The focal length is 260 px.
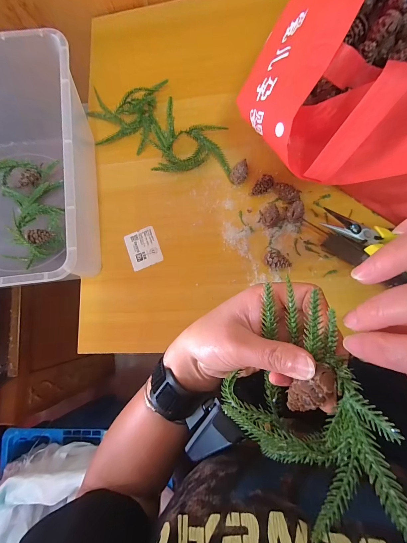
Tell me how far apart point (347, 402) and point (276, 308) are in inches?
2.58

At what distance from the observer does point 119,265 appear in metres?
0.386

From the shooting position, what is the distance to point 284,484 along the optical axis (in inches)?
7.20

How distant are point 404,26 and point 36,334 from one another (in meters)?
0.760

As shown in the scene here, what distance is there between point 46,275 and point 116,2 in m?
0.519

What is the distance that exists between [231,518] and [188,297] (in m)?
0.234

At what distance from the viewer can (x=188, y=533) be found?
16.3 centimetres

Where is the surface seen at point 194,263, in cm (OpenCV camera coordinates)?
(-1.3, -1.2, 37.1)

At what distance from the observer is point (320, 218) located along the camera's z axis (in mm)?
351

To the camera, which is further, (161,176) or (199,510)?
(161,176)

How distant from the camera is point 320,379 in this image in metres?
0.139

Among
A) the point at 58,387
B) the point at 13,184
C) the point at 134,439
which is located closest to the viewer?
the point at 134,439

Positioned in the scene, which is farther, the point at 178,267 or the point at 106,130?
the point at 106,130

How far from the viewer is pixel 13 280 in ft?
0.803

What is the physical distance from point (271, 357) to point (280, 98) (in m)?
0.226

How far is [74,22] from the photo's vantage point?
48.7cm

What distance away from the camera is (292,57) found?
23.1cm

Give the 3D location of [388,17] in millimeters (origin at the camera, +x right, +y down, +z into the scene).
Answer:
(192, -263, 264)

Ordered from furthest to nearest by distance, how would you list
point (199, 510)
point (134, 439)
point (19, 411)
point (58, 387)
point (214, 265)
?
point (58, 387) → point (19, 411) → point (214, 265) → point (134, 439) → point (199, 510)

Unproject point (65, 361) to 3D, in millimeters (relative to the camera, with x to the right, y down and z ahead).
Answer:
(-336, 218, 620)

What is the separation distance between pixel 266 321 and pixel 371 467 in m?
0.089

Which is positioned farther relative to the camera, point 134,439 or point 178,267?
point 178,267

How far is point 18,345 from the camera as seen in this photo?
52.5 centimetres
